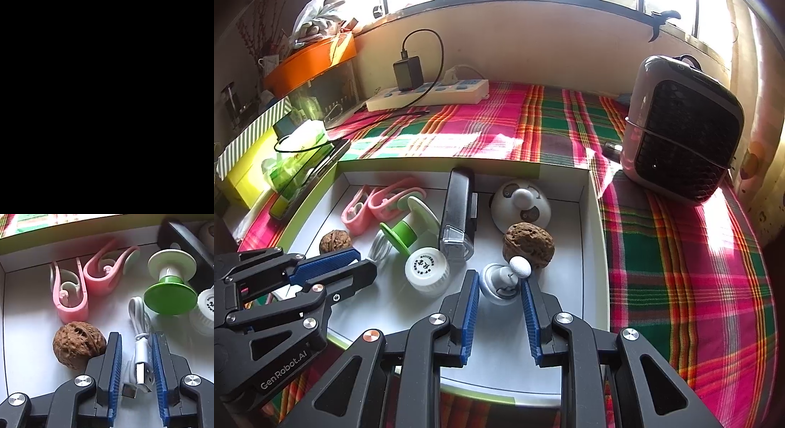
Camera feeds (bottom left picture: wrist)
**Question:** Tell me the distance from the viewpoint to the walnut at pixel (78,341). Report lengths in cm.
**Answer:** I'd estimate 11.1 centimeters.

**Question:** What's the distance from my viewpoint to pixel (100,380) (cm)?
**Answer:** About 8.4 centimeters.

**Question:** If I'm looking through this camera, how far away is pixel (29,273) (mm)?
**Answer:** 162 millimeters, roughly.

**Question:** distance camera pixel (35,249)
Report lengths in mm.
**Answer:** Around 150 millimeters.

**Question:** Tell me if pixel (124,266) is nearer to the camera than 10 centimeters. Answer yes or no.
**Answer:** no

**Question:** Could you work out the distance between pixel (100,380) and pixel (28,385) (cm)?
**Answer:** 6.0 centimeters

